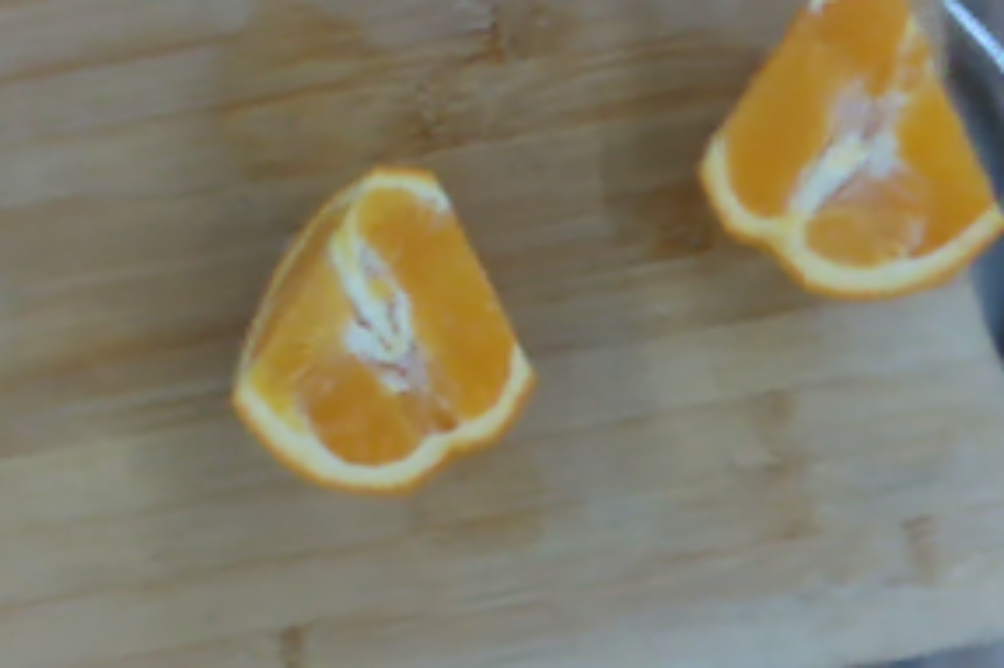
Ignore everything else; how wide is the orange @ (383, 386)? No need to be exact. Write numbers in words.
seven centimetres
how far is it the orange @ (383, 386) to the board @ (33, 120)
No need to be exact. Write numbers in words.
twelve centimetres
